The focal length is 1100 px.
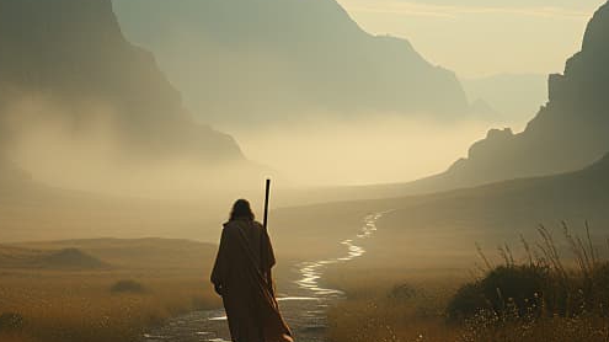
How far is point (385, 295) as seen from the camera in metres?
40.4

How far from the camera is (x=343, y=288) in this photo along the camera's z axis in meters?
53.0

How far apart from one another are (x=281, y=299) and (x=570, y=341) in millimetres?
33248

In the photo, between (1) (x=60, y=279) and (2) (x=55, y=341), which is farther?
(1) (x=60, y=279)

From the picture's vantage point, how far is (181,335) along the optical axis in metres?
29.1

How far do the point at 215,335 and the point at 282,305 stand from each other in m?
13.1

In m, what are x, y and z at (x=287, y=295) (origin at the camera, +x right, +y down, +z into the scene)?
(-0.78, 5.55, 49.15)

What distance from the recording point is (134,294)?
4199 centimetres

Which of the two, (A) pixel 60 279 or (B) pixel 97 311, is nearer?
(B) pixel 97 311

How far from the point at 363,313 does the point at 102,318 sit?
6.68 metres

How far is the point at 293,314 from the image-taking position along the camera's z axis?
3675cm

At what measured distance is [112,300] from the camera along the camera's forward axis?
117 feet

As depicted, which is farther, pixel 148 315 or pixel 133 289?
pixel 133 289

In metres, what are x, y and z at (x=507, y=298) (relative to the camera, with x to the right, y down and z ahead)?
(4.14, 2.61, 22.93)

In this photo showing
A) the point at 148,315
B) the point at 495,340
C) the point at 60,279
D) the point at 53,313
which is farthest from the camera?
the point at 60,279

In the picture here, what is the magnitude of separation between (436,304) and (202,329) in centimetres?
693

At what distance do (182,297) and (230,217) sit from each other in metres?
21.2

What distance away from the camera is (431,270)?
73403 millimetres

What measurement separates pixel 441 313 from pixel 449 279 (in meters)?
25.8

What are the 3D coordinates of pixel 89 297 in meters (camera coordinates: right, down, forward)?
(-7.46, 4.37, 37.88)

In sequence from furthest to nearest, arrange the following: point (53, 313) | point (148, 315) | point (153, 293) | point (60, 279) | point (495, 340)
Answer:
point (60, 279) → point (153, 293) → point (148, 315) → point (53, 313) → point (495, 340)

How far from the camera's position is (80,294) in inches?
1558

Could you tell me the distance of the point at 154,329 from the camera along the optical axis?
30.7 metres
